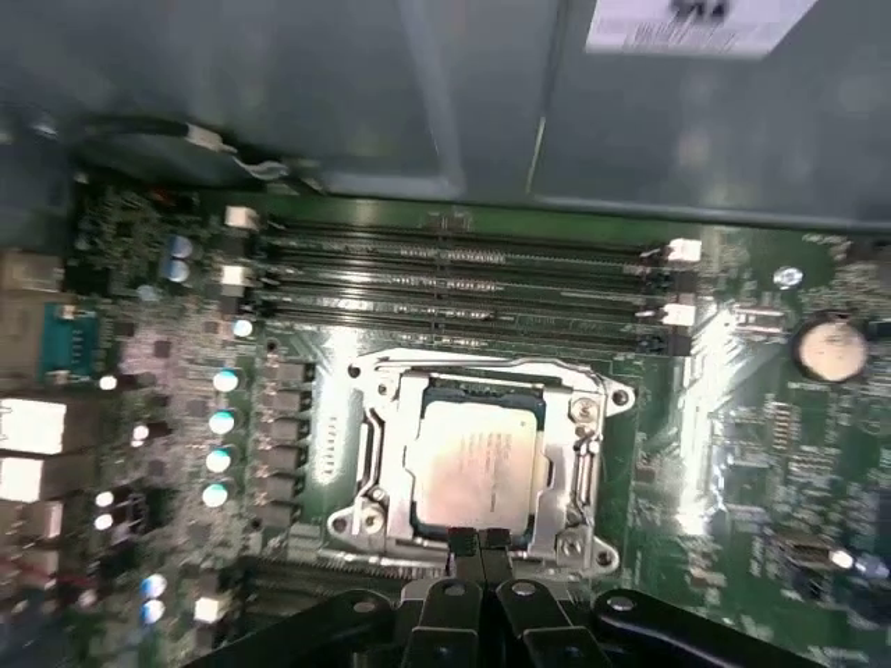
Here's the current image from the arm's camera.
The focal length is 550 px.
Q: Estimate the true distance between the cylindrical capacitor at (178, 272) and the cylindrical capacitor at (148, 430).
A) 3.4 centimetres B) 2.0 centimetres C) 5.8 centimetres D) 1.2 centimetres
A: C) 5.8 centimetres
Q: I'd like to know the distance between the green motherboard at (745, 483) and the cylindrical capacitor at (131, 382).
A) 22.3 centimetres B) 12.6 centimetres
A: A) 22.3 centimetres
